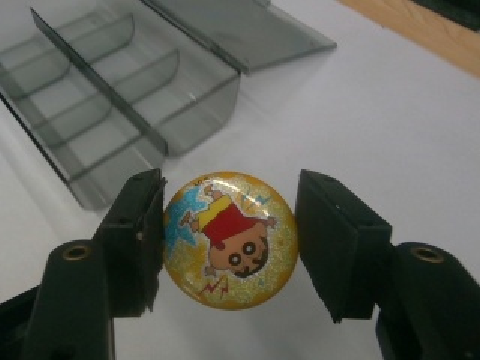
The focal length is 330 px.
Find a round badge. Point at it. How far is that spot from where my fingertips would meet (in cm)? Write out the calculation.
Where the fingertips would meet: at (223, 198), depth ~ 11.2 cm
Round badge: at (230, 221), depth ~ 8.8 cm
Forward = object depth - fingertip depth = 8.8 - 11.2 = -2.4 cm
Right of the fingertips ~ 0.0 cm
Down from the fingertips ~ 0.5 cm
Total distance = sqrt(forward**2 + right**2 + down**2) = sqrt((-2.4)**2 + 0.0**2 + 0.5**2) = 2.5 cm
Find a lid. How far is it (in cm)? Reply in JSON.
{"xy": [249, 33], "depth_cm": 29.3}
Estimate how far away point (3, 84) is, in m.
0.24
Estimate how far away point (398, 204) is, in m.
0.21
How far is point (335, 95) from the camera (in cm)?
25.6
